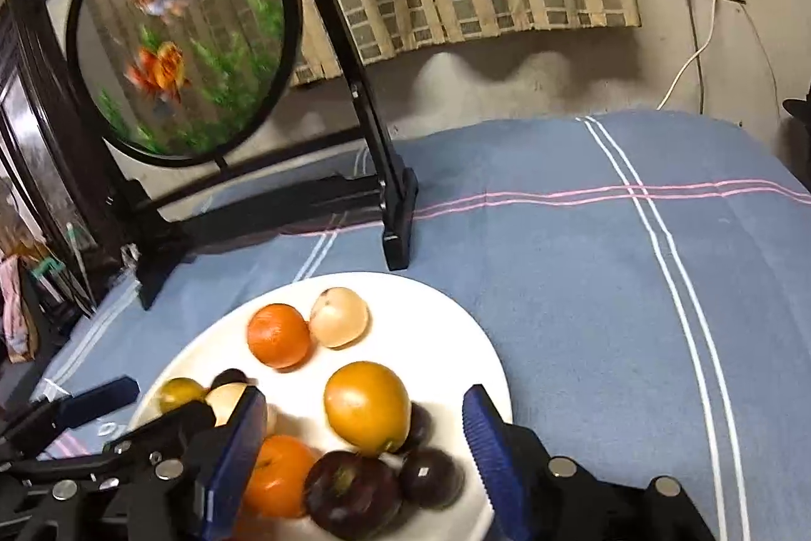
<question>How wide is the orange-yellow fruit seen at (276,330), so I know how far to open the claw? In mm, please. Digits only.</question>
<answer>44</answer>
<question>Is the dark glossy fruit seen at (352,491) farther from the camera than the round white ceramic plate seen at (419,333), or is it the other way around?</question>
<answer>round white ceramic plate</answer>
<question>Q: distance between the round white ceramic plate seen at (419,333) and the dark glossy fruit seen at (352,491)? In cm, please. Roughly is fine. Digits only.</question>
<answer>11</answer>
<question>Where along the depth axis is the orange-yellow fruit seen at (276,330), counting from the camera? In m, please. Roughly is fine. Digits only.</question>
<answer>0.25</answer>
